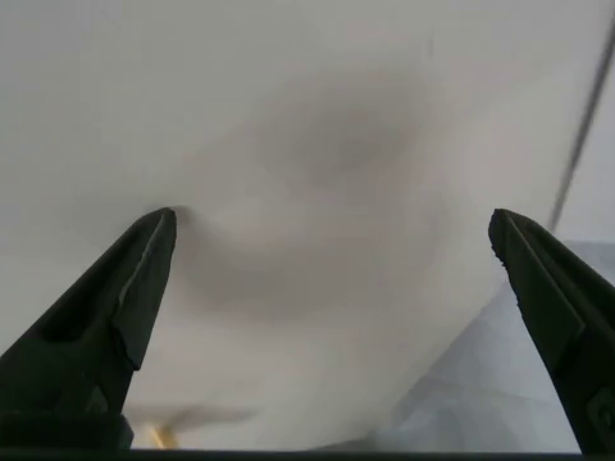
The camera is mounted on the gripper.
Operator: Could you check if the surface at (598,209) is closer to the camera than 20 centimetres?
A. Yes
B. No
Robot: B
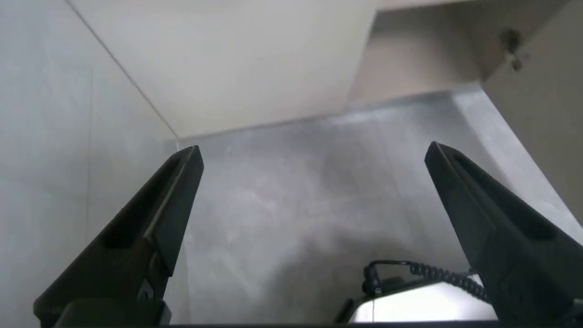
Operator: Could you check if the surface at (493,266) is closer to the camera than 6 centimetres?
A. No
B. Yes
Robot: A
